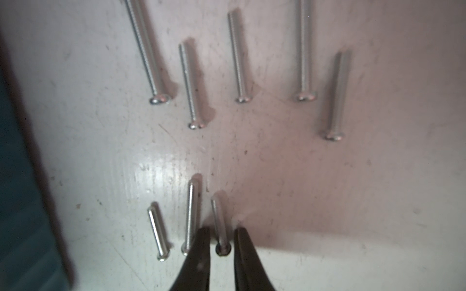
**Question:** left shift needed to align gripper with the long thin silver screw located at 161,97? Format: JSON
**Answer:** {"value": true}

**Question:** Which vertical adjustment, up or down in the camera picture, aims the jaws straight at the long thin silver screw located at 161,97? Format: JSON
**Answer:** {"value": "up"}

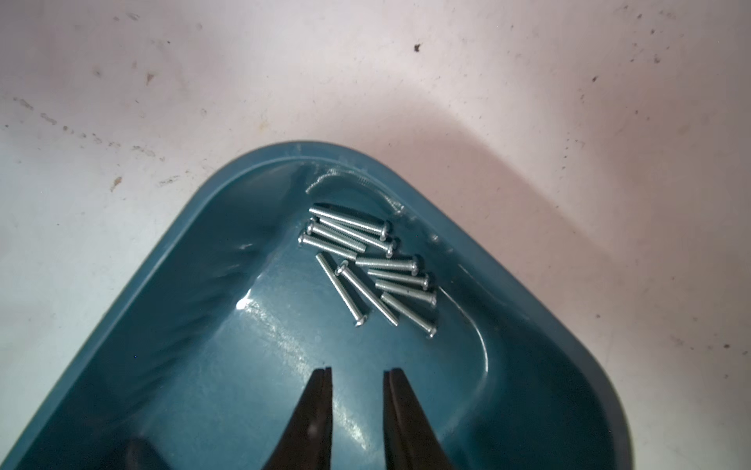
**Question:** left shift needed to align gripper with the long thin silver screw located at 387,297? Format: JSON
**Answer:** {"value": false}

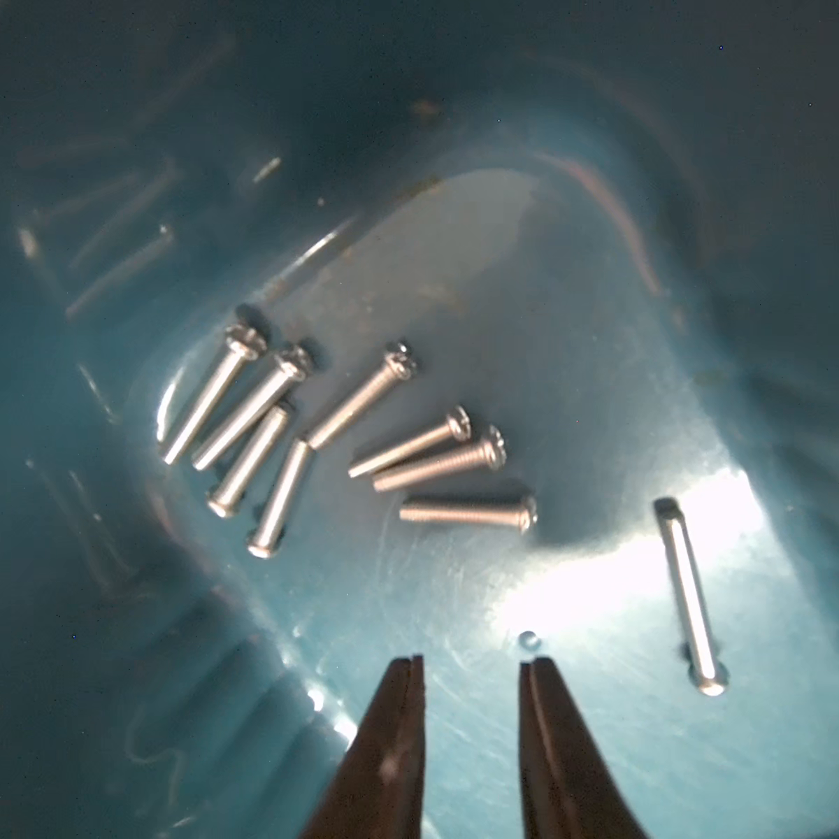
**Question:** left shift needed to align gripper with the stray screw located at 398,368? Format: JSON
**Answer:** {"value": true}

